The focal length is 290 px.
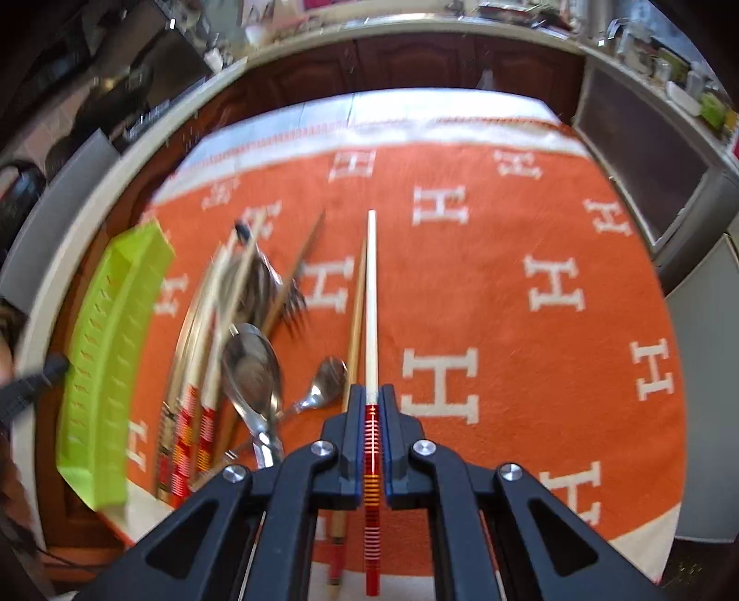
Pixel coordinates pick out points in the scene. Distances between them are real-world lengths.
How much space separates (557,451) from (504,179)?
235 mm

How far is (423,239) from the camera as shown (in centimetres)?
20.8

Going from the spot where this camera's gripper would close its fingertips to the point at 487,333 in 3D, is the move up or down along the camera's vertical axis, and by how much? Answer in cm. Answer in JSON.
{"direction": "up", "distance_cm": 2.7}

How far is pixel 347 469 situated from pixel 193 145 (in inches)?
29.36

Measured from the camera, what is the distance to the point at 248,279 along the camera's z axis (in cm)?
18.8

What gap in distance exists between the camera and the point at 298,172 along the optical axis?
280mm

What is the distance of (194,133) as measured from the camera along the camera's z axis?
476 mm

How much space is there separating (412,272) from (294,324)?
91 millimetres

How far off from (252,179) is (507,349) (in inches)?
12.90

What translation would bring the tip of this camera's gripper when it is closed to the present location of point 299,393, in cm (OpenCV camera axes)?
(-4.6, 1.2, 4.5)

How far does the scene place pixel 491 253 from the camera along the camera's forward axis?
0.635ft

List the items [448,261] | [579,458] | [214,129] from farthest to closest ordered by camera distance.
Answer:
[214,129] → [448,261] → [579,458]

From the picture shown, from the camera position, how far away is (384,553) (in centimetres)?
12.1

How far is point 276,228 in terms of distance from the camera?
0.800 feet

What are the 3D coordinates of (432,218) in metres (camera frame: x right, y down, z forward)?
(0.050, -0.082, 0.216)

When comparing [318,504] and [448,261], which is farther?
[448,261]

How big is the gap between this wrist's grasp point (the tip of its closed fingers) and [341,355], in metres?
0.056

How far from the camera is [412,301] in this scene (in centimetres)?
18.8

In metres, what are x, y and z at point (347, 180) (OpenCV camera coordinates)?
(-0.023, -0.136, 0.256)

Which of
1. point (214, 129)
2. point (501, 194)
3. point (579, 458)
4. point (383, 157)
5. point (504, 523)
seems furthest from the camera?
point (214, 129)

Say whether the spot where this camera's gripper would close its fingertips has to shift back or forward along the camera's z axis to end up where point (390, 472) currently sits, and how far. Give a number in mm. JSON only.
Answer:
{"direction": "back", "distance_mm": 57}

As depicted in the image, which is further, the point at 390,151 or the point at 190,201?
the point at 190,201

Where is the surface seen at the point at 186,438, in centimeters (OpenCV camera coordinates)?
(-13.9, 9.0, 16.6)

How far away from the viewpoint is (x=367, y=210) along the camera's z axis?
232 mm

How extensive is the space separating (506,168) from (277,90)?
88.8cm

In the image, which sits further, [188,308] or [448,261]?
[188,308]

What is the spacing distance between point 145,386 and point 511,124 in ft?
1.685
